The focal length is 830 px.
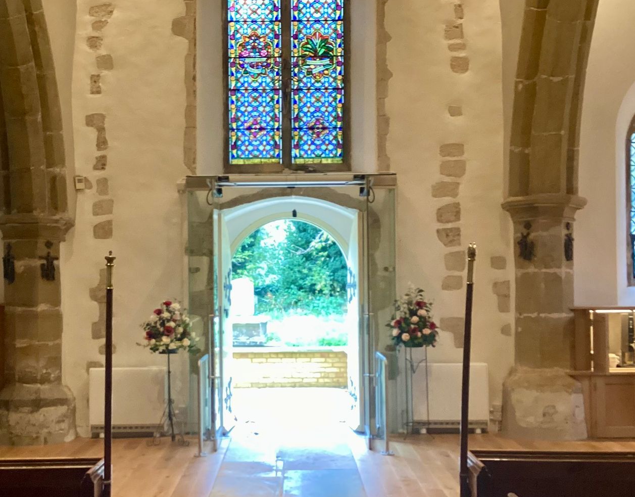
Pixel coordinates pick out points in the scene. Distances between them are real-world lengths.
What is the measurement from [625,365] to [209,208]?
13.7 ft

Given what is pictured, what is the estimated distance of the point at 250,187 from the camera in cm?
802

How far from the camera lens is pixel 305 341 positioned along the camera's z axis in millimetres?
16832

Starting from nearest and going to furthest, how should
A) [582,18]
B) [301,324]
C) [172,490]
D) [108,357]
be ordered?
1. [108,357]
2. [172,490]
3. [582,18]
4. [301,324]

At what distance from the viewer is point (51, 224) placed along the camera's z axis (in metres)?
7.40

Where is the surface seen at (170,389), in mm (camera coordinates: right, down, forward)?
(-1382, 1320, 7712)

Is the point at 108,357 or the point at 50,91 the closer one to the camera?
the point at 108,357

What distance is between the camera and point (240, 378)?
12304mm

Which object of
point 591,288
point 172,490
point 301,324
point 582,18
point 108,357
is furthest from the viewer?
point 301,324

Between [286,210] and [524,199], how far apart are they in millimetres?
3045

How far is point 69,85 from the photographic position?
25.8 ft

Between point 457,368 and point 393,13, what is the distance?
11.4 feet

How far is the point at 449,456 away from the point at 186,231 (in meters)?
3.19

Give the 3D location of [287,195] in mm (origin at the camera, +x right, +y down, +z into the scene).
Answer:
(-295, -505, 8027)

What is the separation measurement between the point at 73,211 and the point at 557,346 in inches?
182

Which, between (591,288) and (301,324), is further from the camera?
(301,324)

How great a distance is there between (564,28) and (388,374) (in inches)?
133

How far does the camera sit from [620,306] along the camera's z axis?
314 inches

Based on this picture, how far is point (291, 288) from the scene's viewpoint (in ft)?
56.2

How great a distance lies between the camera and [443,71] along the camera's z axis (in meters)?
8.05

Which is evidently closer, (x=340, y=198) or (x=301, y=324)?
(x=340, y=198)

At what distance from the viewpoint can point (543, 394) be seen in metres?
7.41

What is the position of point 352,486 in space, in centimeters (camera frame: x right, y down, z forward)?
(25, 169, 585)
